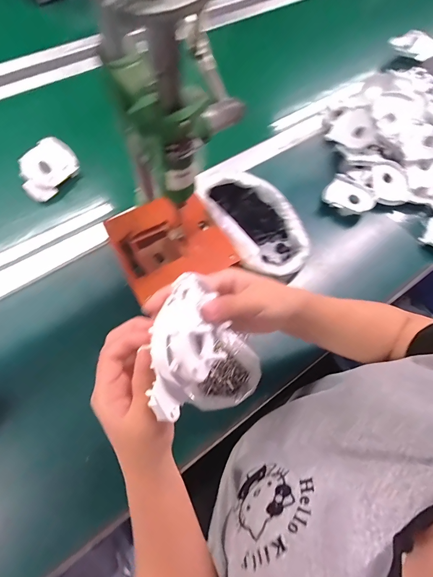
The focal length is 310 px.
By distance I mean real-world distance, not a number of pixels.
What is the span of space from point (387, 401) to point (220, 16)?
1.22 m

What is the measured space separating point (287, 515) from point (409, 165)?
59.3 centimetres

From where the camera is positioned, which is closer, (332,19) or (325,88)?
(332,19)

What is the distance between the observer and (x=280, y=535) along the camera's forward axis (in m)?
0.24

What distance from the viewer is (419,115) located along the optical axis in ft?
1.91

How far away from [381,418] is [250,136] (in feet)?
5.27

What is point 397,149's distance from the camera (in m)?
0.56

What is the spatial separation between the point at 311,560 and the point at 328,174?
58.3cm

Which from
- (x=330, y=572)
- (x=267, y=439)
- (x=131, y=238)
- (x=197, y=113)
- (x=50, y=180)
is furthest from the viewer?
(x=50, y=180)

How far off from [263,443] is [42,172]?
1.790 feet

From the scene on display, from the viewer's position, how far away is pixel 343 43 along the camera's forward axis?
109.8 centimetres

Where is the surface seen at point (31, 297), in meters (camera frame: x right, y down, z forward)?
(-0.274, 0.013, 0.455)

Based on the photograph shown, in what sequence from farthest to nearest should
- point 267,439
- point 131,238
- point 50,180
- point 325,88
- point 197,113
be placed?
point 325,88 → point 50,180 → point 131,238 → point 267,439 → point 197,113

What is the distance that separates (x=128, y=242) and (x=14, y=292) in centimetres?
18.8

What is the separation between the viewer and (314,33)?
3.500ft

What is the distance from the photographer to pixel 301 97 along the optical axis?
1.39 m

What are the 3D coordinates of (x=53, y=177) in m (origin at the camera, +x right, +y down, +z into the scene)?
(-0.280, -0.192, 0.529)

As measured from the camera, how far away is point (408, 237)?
527mm

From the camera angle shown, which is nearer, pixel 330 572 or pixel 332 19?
pixel 330 572

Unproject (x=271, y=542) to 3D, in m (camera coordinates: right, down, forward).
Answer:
(0.042, 0.194, 0.234)

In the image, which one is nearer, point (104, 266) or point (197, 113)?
point (197, 113)

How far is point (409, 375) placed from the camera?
0.963 ft

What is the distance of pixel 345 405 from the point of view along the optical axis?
318mm
